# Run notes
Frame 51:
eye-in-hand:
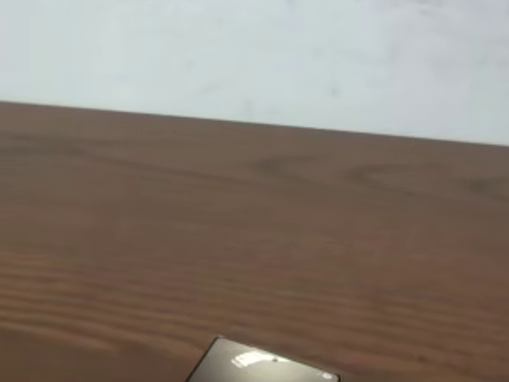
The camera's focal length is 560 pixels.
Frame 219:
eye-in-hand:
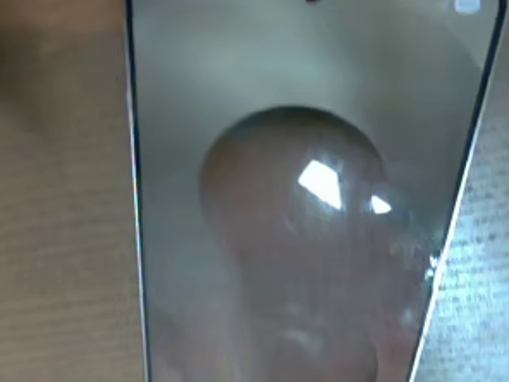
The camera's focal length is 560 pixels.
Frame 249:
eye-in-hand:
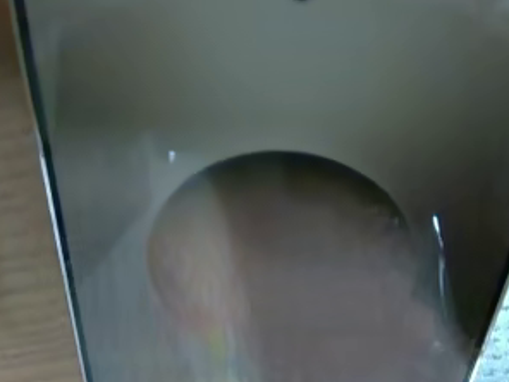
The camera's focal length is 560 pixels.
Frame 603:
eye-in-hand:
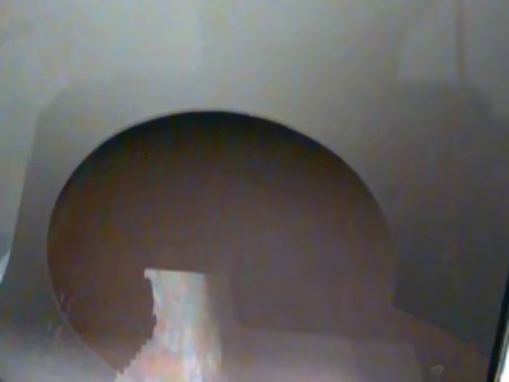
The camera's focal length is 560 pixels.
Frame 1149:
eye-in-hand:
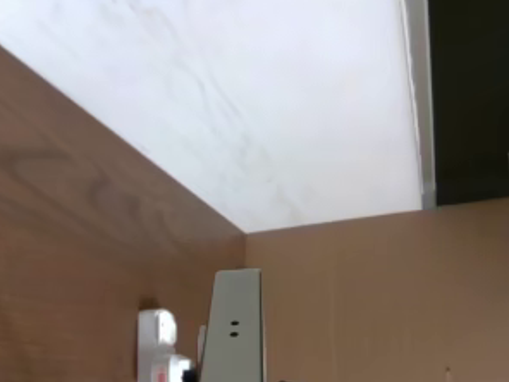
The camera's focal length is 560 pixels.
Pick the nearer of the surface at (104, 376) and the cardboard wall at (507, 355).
The surface at (104, 376)

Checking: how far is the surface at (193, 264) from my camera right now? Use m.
0.896 m

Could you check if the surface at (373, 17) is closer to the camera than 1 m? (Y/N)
Y

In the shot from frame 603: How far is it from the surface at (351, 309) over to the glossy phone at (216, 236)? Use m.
0.022 m

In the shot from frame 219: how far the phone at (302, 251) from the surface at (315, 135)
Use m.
0.032 m

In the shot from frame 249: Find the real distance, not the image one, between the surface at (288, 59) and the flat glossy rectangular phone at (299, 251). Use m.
0.034 m

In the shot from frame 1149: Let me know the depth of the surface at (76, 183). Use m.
0.609 m

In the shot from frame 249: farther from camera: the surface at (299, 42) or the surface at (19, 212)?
The surface at (19, 212)

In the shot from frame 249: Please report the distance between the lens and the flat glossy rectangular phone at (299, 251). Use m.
0.096 m

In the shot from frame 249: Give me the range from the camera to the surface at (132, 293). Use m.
0.102 m

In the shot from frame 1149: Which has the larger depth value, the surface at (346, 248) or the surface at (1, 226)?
The surface at (346, 248)

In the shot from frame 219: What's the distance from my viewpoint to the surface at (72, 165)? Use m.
0.146 m

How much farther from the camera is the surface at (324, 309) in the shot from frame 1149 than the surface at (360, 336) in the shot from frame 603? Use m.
0.976 m

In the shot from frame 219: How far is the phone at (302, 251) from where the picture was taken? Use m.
0.143 m

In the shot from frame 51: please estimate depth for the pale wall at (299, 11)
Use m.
0.562 m

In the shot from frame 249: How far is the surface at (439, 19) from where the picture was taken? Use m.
0.075 m

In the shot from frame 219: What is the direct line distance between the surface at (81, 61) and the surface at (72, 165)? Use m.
0.028 m

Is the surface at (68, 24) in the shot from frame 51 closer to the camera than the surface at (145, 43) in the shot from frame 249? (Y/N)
N

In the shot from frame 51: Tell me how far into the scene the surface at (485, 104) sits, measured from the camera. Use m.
0.594 m

